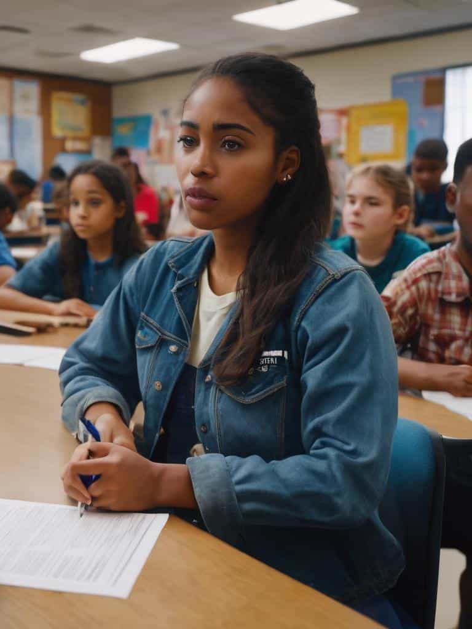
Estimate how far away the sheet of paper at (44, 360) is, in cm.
165.5
